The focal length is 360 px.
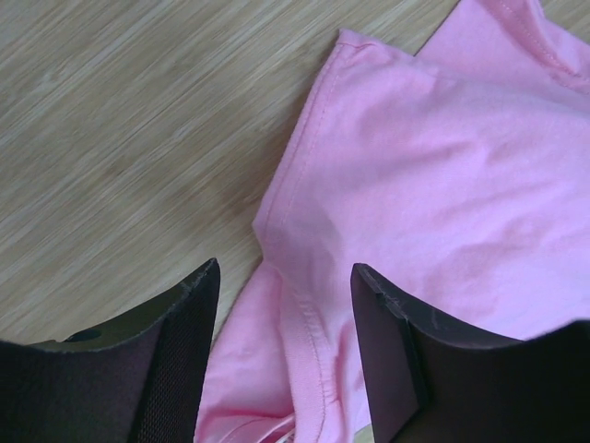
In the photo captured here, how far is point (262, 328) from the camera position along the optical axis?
0.203m

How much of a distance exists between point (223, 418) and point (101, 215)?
0.130 meters

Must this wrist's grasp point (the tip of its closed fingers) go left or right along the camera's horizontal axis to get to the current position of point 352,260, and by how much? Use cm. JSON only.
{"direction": "right", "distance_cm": 3.2}

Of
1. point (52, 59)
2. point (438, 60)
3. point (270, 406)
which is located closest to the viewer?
point (52, 59)

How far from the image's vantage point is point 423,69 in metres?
0.166

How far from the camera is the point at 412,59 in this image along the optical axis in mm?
168

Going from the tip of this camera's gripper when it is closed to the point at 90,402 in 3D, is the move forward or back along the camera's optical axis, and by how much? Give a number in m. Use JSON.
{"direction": "back", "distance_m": 0.094}

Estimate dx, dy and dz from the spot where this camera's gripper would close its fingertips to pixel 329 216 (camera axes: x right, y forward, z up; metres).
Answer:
(0.020, 0.027, 0.022)

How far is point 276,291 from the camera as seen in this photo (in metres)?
0.194

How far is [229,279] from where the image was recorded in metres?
0.193

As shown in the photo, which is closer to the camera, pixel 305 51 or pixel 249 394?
pixel 305 51

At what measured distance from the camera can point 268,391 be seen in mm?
211

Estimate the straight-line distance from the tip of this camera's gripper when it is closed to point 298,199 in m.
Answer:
0.041

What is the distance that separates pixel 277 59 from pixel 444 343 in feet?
0.485

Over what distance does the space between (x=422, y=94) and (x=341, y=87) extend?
0.122 feet

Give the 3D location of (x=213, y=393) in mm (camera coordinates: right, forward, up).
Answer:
(-48, 209, -99)

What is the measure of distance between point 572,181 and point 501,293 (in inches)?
2.52

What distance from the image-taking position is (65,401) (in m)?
0.051

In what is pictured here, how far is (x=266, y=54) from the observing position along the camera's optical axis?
0.167 m

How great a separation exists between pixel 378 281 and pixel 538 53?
160 millimetres

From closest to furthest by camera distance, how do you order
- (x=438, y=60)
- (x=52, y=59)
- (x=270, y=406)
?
(x=52, y=59)
(x=438, y=60)
(x=270, y=406)

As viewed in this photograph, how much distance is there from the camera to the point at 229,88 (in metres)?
0.168

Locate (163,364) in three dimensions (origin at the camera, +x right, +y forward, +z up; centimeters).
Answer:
(-3.0, 8.1, -3.2)

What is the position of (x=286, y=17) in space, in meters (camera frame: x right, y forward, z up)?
(-0.004, 0.164, 0.094)

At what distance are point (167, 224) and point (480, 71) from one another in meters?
0.177
